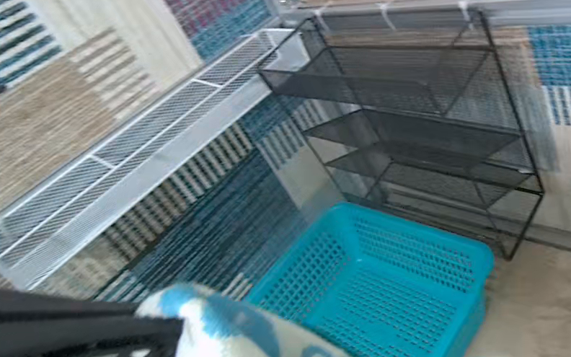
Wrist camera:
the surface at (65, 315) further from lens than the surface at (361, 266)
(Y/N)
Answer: N.
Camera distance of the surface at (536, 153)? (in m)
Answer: 0.653 m.
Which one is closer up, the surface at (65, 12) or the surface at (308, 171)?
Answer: The surface at (65, 12).
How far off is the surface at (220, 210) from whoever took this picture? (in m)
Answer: 0.858 m.
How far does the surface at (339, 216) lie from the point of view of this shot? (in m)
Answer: 0.864 m.
